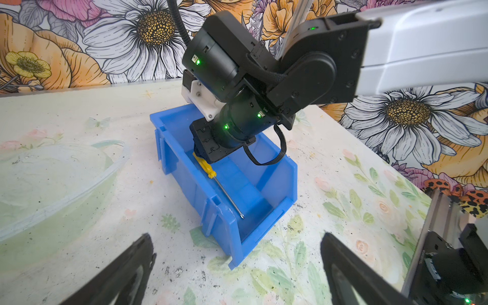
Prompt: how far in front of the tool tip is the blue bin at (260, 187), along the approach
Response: 227 mm

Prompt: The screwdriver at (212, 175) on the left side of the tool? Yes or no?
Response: yes

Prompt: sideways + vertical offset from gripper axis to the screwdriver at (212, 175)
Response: 50 mm left; 119 mm down

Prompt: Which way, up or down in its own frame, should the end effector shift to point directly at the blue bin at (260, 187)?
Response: down

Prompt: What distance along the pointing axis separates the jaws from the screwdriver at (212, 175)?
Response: 232 mm

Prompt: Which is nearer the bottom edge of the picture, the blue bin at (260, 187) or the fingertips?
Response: the fingertips

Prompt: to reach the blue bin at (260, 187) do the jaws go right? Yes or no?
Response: yes

